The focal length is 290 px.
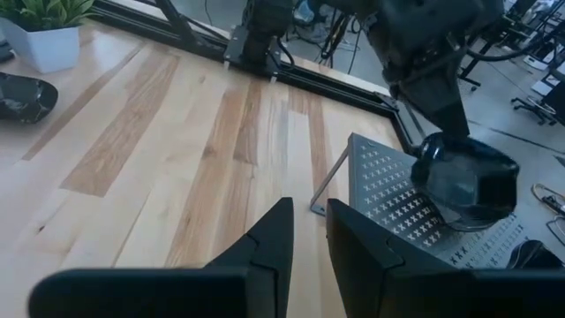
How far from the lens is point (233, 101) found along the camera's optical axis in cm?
54.8

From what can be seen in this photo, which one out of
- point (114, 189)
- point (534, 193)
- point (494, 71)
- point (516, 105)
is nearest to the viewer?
point (114, 189)

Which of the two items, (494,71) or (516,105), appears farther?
(494,71)

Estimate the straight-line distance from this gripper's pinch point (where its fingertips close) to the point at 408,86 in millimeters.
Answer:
200

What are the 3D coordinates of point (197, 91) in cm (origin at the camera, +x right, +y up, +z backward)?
(-16.1, 12.9, -53.1)

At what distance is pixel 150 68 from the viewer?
0.53 meters

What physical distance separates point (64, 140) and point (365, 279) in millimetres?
417

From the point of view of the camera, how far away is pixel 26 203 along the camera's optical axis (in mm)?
289

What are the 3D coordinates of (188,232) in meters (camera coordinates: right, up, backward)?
(-0.109, -0.082, -0.327)

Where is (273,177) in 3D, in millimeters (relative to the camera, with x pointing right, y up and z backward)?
(-17, -24, -438)

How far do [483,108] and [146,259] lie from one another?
4834 mm

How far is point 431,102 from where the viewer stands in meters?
0.26

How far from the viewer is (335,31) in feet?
5.07

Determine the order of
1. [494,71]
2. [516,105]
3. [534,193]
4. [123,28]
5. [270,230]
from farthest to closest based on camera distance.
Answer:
[494,71]
[516,105]
[534,193]
[123,28]
[270,230]

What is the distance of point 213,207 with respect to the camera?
1.192 ft

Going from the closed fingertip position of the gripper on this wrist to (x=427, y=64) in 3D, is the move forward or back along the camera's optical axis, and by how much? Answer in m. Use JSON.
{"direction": "forward", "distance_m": 0.132}

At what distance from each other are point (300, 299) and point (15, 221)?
0.970 ft

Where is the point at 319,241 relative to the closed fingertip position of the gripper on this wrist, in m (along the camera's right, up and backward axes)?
(0.036, -0.088, -0.272)

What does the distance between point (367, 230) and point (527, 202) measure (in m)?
3.37

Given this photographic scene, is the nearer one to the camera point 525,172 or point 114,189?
point 114,189

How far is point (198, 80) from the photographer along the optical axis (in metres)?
0.56

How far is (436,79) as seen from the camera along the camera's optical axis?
25.0 centimetres

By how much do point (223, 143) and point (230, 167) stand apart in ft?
0.17

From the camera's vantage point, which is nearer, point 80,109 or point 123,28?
point 80,109

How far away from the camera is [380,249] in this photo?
0.218 feet

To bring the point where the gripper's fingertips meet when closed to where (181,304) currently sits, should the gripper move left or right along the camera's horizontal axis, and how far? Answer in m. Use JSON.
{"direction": "left", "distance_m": 0.024}

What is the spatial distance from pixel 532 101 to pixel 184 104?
563.9 cm
